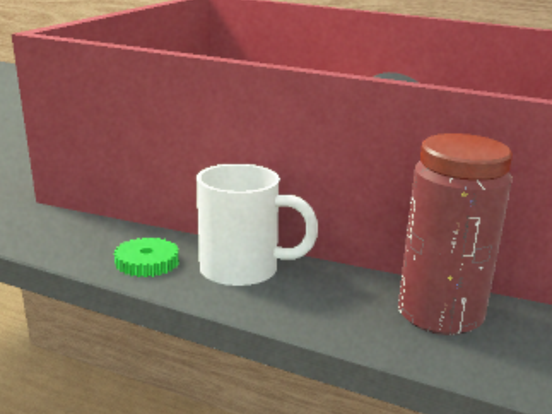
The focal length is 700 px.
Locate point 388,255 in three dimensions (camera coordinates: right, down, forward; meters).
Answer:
(0.102, 0.044, 0.633)

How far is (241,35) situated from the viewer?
1.03m

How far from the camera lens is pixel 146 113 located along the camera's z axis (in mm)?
675

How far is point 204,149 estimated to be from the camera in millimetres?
666

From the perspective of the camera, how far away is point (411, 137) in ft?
1.93

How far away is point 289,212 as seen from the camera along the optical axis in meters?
0.66

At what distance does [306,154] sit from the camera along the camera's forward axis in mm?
628

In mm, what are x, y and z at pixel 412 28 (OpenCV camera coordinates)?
(179, -232, 937)

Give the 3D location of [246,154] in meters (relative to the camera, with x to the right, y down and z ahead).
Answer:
(-0.026, -0.047, 0.651)

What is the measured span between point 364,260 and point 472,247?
15.2cm

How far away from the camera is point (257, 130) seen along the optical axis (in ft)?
2.10

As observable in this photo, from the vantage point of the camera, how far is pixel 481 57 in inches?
36.09

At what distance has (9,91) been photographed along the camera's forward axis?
1.18 m
